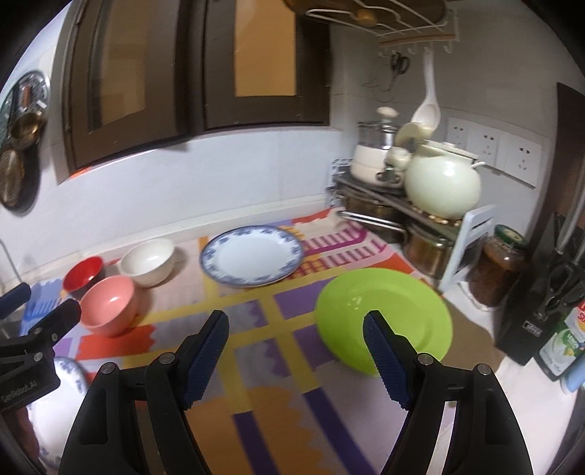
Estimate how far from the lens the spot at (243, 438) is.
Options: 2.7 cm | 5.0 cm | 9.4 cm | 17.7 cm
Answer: 17.7 cm
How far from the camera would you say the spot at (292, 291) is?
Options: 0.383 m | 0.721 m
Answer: 0.383 m
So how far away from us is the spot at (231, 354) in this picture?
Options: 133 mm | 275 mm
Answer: 275 mm
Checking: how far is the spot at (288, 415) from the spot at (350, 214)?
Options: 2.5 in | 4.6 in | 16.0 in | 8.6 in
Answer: 16.0 in
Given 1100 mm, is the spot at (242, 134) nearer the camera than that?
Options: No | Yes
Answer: Yes
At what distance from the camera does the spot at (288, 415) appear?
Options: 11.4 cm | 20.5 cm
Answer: 20.5 cm
